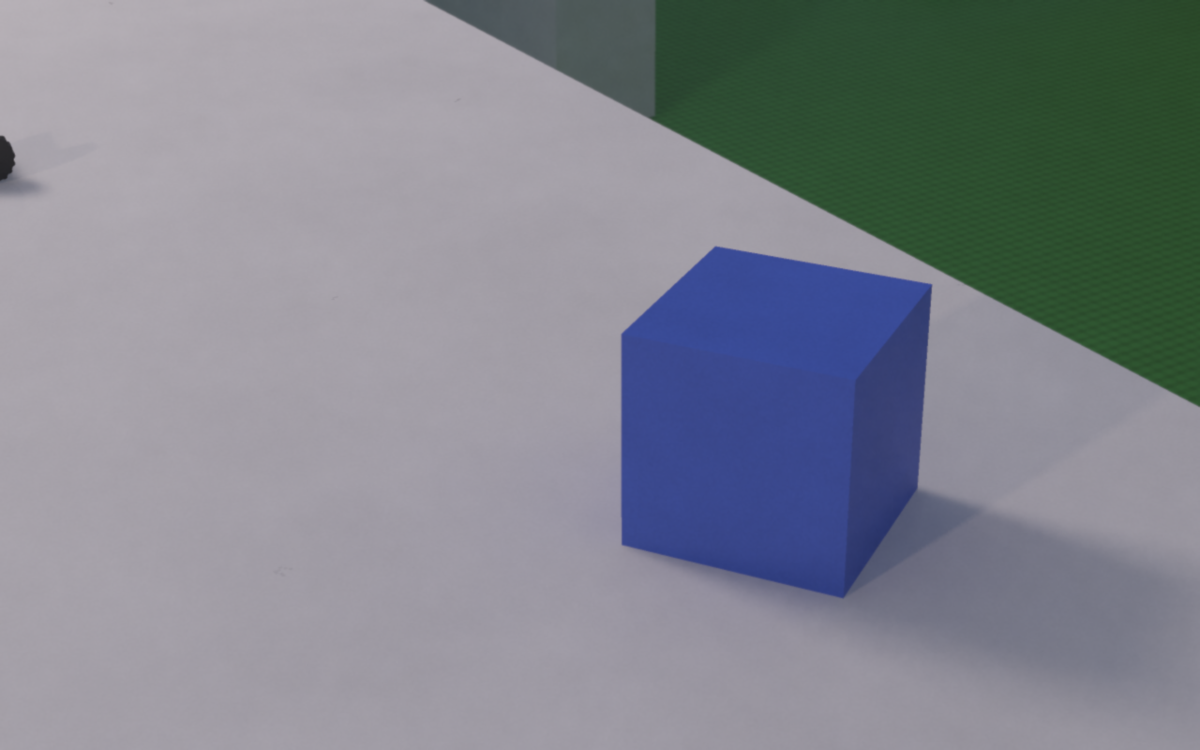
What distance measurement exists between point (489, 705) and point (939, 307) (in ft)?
0.621

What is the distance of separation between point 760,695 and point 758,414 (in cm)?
5.1

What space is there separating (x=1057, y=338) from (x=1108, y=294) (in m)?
1.880

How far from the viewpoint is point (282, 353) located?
47.4 cm

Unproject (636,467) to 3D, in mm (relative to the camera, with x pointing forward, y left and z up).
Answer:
(388, -7, -17)

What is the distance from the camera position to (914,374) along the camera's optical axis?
0.397m

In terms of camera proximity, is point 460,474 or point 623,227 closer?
point 460,474

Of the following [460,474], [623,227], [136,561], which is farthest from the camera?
[623,227]

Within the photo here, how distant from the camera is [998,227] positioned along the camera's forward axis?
2.476 metres

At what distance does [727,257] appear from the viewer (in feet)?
1.340

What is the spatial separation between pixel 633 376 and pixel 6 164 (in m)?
0.262

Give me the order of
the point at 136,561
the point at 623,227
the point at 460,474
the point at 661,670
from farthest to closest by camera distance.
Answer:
the point at 623,227 > the point at 460,474 > the point at 136,561 > the point at 661,670

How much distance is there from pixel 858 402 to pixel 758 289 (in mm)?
40

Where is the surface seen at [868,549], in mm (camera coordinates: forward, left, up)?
(390, -51, -33)

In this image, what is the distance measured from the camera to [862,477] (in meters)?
0.376

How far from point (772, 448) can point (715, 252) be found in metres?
0.054

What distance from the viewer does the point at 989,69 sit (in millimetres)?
3012

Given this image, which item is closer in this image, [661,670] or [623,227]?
[661,670]

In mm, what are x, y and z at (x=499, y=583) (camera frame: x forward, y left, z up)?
(385, 19, -39)

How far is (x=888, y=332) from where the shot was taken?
377mm

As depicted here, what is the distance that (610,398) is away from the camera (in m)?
0.453

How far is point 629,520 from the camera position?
1.293ft
